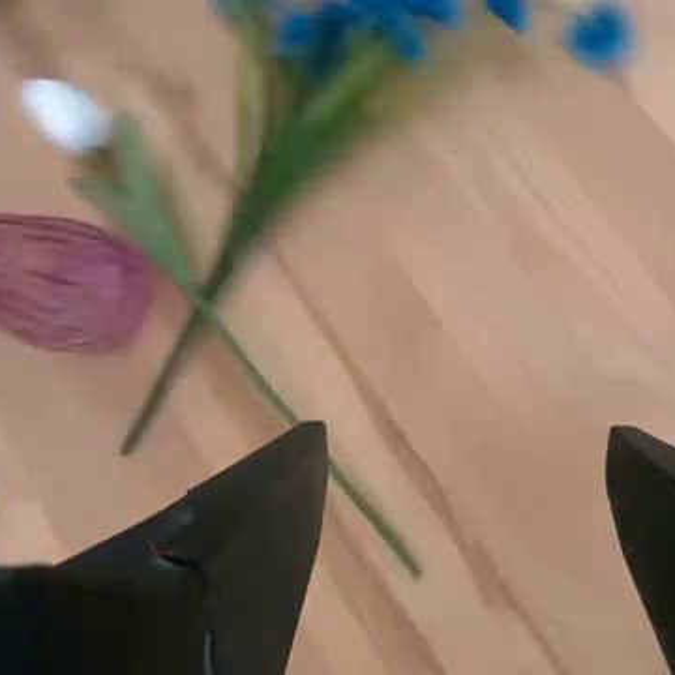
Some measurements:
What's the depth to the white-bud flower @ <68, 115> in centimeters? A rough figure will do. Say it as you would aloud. thirty-one centimetres
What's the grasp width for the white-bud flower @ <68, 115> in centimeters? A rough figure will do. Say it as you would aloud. three centimetres
